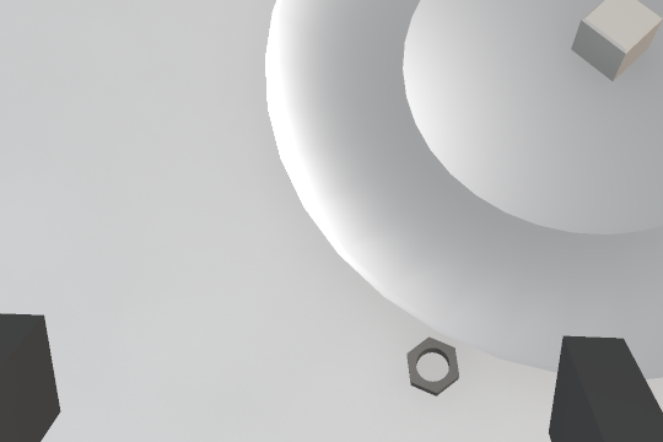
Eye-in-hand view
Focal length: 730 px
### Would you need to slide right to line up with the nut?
yes

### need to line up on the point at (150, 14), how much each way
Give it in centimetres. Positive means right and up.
-9.0, 1.6

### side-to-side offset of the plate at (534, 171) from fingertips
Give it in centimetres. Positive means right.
6.3

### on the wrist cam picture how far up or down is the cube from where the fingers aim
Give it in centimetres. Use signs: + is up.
1.5

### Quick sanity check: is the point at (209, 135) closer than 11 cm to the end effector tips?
no

